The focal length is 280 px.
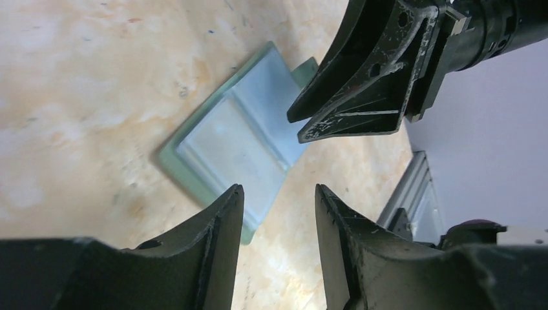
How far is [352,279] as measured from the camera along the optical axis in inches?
2.98

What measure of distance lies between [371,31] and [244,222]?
0.174m

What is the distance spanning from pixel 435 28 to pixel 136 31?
18.9cm

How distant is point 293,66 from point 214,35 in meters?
0.104

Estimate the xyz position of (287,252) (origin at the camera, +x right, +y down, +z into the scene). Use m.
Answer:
(0.008, 0.095, 0.271)

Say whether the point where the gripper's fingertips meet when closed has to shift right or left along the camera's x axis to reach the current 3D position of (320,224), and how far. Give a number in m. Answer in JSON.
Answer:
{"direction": "right", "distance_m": 0.020}

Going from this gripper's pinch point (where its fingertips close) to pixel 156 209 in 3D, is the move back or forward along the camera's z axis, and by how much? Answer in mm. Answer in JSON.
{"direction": "forward", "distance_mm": 33}

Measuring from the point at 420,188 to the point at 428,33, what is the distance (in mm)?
497

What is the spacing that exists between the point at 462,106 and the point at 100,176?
2.077 ft

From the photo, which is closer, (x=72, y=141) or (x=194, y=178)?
(x=72, y=141)

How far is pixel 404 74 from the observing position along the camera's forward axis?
0.613 ft

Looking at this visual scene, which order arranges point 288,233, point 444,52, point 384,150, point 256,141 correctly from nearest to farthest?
point 444,52, point 256,141, point 288,233, point 384,150

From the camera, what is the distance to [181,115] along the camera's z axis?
0.203m

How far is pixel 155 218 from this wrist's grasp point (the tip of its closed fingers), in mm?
89

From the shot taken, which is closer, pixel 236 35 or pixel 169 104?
pixel 169 104

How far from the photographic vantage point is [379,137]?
46.5 centimetres

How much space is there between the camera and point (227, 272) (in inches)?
4.19

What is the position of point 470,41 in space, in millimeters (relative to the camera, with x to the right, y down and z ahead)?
(129, -77, 186)

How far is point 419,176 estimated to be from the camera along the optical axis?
0.594m

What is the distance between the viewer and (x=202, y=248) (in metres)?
0.073

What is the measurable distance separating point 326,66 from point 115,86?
0.147 meters

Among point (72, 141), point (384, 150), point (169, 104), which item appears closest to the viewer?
point (72, 141)

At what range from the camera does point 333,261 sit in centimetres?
9.9

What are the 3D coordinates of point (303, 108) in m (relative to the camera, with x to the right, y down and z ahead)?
(0.021, -0.039, 0.234)

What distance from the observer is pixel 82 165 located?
0.154 m

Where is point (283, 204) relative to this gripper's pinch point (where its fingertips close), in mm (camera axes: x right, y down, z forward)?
(5, 29, 124)

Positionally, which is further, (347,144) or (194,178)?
(347,144)
